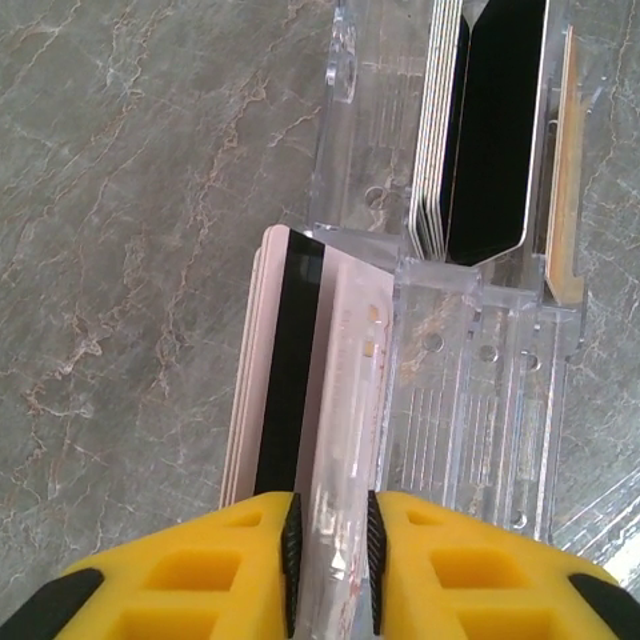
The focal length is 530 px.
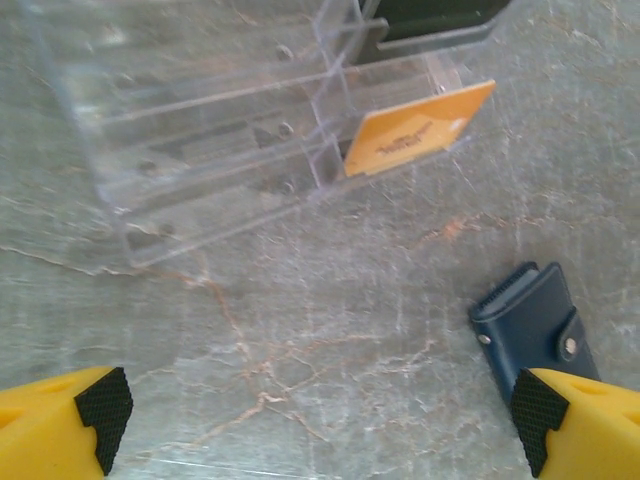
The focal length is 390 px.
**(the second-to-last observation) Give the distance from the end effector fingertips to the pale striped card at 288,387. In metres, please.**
0.026

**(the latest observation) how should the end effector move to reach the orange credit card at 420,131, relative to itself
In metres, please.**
right 0.051, up 0.034, forward 0.139

